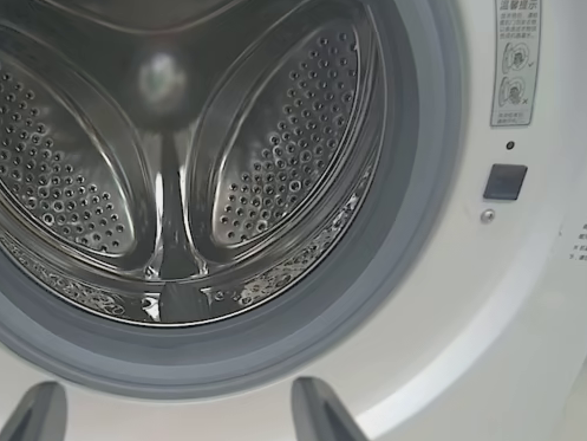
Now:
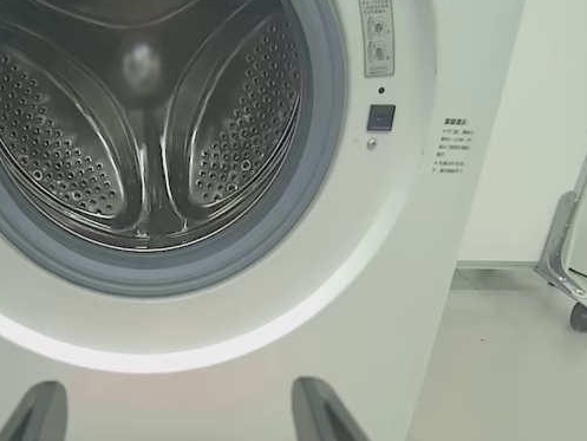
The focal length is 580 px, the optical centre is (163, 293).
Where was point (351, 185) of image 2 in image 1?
[451, 268]
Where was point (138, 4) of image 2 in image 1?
[161, 3]
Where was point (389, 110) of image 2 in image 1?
[517, 172]
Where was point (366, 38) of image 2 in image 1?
[499, 72]
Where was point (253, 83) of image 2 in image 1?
[296, 105]
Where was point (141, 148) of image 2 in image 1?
[156, 177]
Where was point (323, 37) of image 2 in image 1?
[439, 68]
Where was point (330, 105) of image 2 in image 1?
[438, 161]
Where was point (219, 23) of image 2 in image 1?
[260, 30]
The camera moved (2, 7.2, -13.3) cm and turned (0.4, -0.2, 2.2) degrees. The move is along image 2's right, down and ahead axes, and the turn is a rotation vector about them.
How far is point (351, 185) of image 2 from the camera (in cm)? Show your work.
Same point in image 1: (451, 268)
Lens distortion: small
Corrected for the turn = (451, 268) rotated by (-0.4, 0.2, -2.2) degrees = (452, 261)
Shift in x = 452 - 351 = 101 px
Pixels from centre = 452 - 163 = 289 px
Depth = (focal length * move right - pixels from centre * move ahead) / shift = (580 * 2 - 289 * (-13.3)) / 101 = (1160 - (-3843.7)) / 101 = 5003.7 / 101 = 49.5 cm
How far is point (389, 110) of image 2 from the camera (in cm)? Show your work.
Same point in image 1: (517, 172)
Lens distortion: small
Corrected for the turn = (517, 172) rotated by (-0.4, 0.2, -2.2) degrees = (514, 162)
Shift in x = 514 - 389 = 125 px
Pixels from centre = 514 - 163 = 351 px
Depth = (focal length * move right - pixels from centre * move ahead) / shift = (580 * 2 - 351 * (-13.3)) / 125 = (1160 - (-4668.3)) / 125 = 5828.3 / 125 = 46.6 cm
